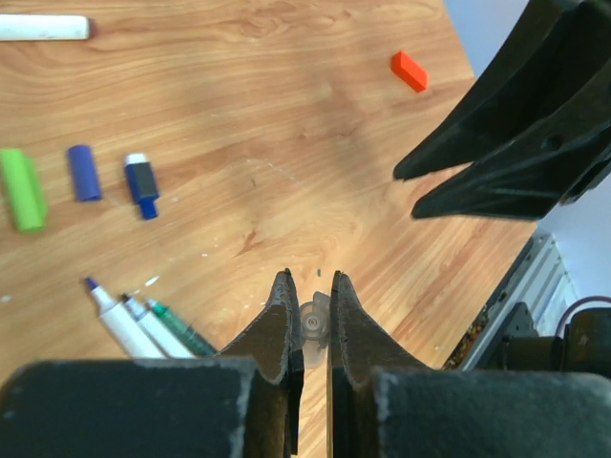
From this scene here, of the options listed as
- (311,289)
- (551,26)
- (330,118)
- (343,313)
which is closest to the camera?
(343,313)

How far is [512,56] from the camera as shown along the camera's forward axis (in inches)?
8.21

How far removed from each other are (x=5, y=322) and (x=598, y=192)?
74.6 centimetres

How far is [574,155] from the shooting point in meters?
0.199

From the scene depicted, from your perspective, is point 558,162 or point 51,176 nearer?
point 558,162

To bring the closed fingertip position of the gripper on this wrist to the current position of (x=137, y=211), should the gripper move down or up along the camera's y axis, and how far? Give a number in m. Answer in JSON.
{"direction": "up", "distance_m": 0.029}

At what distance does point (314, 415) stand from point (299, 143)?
29.1cm

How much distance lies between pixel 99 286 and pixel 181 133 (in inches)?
4.57

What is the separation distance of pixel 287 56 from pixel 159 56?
0.403 feet

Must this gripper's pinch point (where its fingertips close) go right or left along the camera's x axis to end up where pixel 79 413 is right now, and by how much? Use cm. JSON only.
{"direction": "left", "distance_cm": 2.2}

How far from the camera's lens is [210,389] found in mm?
33

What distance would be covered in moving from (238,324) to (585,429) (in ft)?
0.850

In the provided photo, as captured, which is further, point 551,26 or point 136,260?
point 136,260

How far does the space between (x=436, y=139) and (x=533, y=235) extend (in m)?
0.543

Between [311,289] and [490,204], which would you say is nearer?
[311,289]

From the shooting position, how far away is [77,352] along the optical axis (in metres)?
0.215

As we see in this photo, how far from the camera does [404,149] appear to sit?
1.490 feet

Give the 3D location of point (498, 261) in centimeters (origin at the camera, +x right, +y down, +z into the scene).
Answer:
(25.8, 4.4, 53.9)

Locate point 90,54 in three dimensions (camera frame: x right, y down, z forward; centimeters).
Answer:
(-13.1, -10.6, 25.6)

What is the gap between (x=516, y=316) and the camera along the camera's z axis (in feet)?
1.702

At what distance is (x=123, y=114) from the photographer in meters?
0.261

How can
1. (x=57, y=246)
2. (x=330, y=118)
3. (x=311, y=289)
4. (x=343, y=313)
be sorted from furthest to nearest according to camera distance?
(x=330, y=118)
(x=57, y=246)
(x=311, y=289)
(x=343, y=313)

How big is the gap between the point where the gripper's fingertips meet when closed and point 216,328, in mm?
139

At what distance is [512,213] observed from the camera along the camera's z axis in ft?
0.788

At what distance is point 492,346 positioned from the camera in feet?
1.540

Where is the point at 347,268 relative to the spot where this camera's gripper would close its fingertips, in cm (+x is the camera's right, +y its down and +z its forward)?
(3.2, 1.5, 20.5)

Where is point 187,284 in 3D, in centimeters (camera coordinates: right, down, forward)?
(-7.4, 3.5, 26.1)
